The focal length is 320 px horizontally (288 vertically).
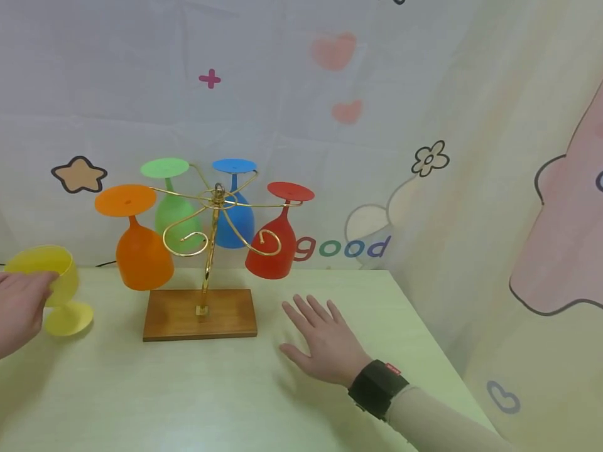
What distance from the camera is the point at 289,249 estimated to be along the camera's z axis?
1.826 ft

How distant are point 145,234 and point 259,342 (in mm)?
328

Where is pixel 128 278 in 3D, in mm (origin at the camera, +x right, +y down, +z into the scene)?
(-269, 90, 474)

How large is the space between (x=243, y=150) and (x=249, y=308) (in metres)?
0.361

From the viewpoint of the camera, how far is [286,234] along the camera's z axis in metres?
0.545

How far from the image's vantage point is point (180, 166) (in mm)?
496

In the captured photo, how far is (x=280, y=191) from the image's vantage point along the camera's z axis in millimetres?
504

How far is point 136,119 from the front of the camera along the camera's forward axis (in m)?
0.546

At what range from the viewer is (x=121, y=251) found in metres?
0.452

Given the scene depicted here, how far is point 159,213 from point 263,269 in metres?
0.211

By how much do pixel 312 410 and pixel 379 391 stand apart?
0.170m

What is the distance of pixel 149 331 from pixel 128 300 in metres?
0.099

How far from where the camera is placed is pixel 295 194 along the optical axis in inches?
20.05

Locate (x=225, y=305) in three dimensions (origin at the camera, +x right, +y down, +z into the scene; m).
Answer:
(-0.159, 0.185, 0.658)

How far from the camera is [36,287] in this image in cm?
37.6

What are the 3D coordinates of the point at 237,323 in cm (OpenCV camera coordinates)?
(-12.7, 21.5, 63.2)

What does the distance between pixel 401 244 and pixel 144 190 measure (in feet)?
2.141

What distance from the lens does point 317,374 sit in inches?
18.83
